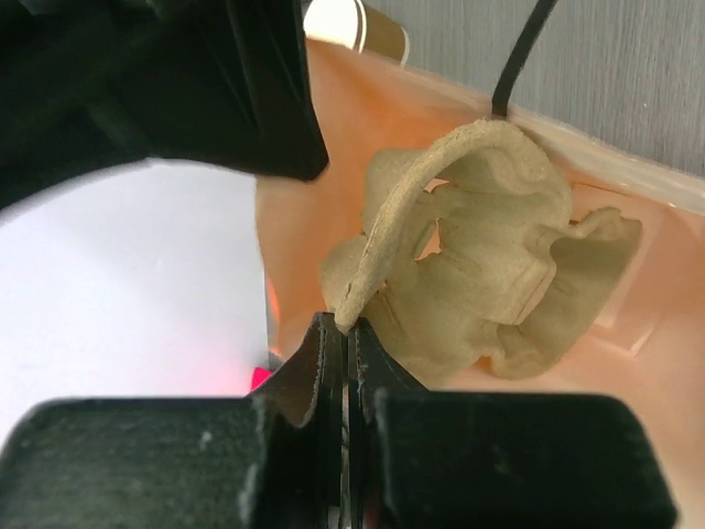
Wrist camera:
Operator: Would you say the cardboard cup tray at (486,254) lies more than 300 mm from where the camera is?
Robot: no
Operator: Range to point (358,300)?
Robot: From where the picture was taken, point (358,300) is about 126 mm away.
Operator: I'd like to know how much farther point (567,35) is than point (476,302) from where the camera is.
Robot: Taking point (476,302) as the reference, point (567,35) is farther away by 202 mm.
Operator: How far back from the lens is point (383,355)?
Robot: Point (383,355) has a depth from the camera of 100 mm.
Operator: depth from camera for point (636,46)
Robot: The z-distance from the camera to point (636,46) is 355 mm.
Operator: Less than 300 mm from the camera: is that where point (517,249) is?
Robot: yes
